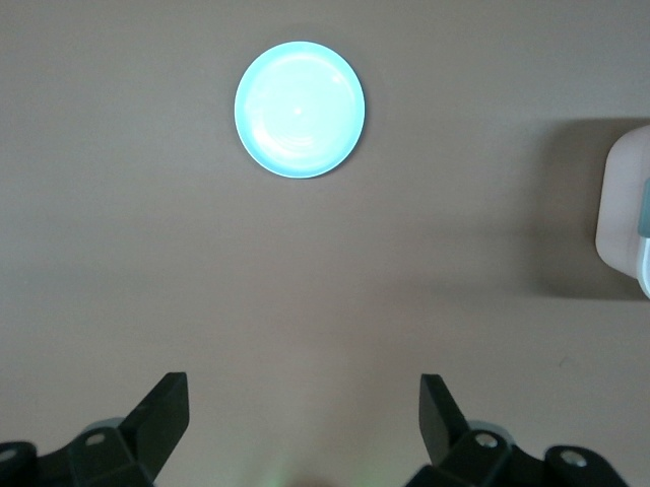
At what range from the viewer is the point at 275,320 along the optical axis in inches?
24.88

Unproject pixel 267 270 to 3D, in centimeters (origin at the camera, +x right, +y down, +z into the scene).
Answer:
(-9.5, 3.5, 61.8)

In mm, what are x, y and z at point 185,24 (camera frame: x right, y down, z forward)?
(-206, -322, 563)

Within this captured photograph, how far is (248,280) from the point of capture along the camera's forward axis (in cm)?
62.4

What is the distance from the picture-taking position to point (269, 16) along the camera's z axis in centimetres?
55.2

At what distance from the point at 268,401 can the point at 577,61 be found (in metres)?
0.686

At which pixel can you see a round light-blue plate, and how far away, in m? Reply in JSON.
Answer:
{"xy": [300, 108], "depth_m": 0.566}

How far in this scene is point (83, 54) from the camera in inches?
22.95

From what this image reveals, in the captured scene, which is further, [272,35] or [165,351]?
[165,351]

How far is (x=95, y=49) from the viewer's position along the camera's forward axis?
0.580 m

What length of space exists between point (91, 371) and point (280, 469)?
1.212 feet

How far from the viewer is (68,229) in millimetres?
634

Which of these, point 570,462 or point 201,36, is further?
point 201,36

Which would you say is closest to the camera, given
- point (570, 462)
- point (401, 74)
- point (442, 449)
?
point (570, 462)

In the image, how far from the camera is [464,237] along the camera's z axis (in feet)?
1.915

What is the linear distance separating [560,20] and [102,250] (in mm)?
753

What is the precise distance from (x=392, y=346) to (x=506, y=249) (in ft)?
0.748

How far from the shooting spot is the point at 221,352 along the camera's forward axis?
65.0cm
